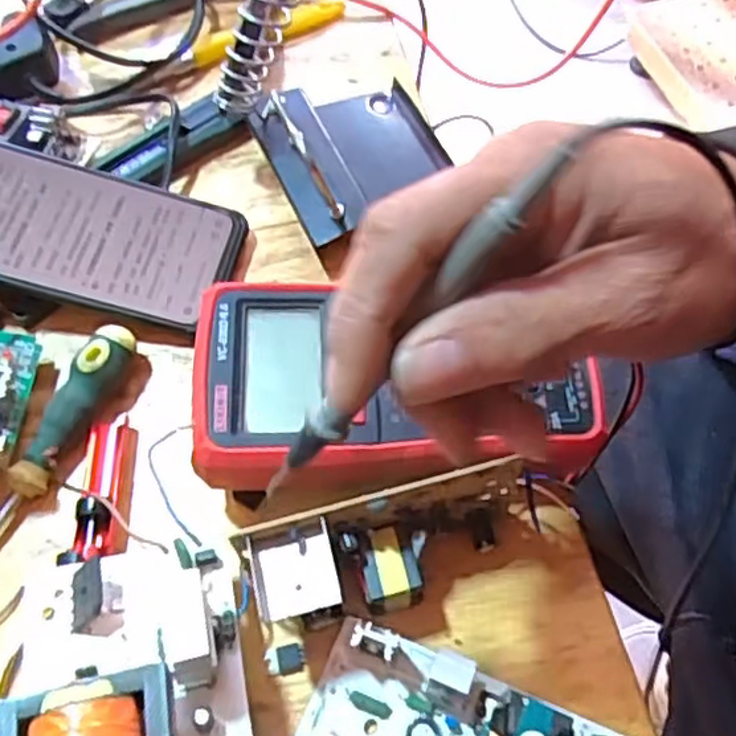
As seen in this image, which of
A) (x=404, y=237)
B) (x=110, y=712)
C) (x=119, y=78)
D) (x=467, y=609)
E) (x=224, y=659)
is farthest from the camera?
(x=119, y=78)

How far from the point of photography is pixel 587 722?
0.324 metres

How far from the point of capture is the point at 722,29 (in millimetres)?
1150

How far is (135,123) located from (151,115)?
0.036 ft

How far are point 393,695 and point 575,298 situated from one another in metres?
0.205

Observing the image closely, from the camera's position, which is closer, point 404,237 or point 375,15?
point 404,237

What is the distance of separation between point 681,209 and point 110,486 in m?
0.287

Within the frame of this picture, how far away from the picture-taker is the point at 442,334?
0.199m

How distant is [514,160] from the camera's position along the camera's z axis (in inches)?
7.64

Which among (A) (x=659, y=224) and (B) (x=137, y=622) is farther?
(B) (x=137, y=622)

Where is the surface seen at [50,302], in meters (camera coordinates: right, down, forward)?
(-0.158, -0.035, 0.405)

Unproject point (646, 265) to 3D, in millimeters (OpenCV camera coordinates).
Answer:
(72, -27, 195)

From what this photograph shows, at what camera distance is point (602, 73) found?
4.122 feet

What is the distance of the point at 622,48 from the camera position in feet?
4.102

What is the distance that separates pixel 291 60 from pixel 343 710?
38.3cm

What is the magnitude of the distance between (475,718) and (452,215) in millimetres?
221

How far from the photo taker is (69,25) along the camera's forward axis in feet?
1.625

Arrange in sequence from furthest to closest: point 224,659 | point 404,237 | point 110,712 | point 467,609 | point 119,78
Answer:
point 119,78 > point 467,609 > point 224,659 > point 110,712 > point 404,237

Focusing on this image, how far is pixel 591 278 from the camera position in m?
0.196

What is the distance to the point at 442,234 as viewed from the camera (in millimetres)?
193

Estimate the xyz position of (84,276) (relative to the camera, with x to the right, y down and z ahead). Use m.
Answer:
(-0.141, -0.048, 0.401)

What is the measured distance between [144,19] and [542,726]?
470mm

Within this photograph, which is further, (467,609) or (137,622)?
(467,609)
